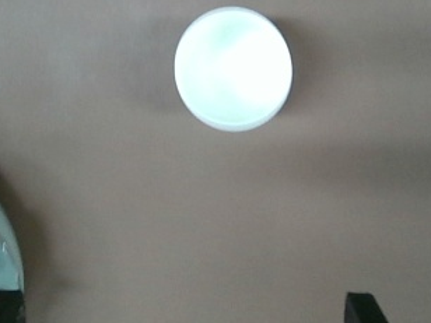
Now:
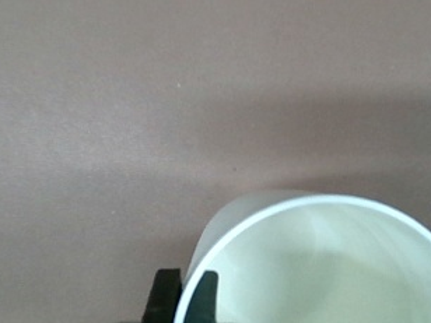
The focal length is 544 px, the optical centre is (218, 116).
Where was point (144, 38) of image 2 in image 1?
out of view
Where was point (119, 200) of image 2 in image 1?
[150, 0]
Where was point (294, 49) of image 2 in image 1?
out of view
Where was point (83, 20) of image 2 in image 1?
out of view
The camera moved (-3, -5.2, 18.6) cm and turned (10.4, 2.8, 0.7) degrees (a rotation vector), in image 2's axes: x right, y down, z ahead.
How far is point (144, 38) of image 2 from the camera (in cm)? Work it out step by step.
Same point in image 1: out of view, so can't triangulate
Depth by eye: about 25.6 cm
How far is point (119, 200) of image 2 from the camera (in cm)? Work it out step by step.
Same point in image 1: (150, 0)
Lens distortion: small
With the camera's turn undone = (150, 0) rotated by (-10.4, -2.8, -0.7) degrees = (124, 101)
Disparity in y = 101 - 200 = -99 px
Pixels from centre = 101 - 116 = -15 px
Depth = (focal length * move down - pixels from centre * move ahead) / disparity = (544 * (-5.2) - (-15) * 18.6) / (-99) = (-2828.8 - (-279)) / (-99) = -2549.8 / (-99) = 25.8 cm
